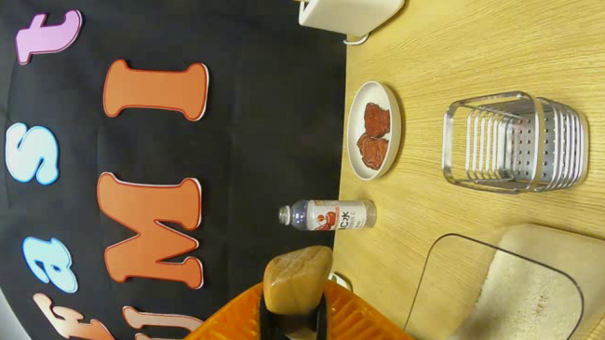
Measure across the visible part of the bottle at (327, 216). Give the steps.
Actual size: about 18.8 cm
Edge pixels: (278, 216), (373, 216)
Size in the image = 373 - 278 = 95 px
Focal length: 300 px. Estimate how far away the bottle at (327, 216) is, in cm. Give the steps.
Distance = focal length * actual size / size in the image = 300 * 18.8 / 95 = 59.4 cm
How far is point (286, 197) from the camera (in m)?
0.812
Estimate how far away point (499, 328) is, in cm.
21.1
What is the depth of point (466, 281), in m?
0.299
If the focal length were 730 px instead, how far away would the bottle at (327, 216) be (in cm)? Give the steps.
Distance = focal length * actual size / size in the image = 730 * 18.8 / 95 = 144.5 cm
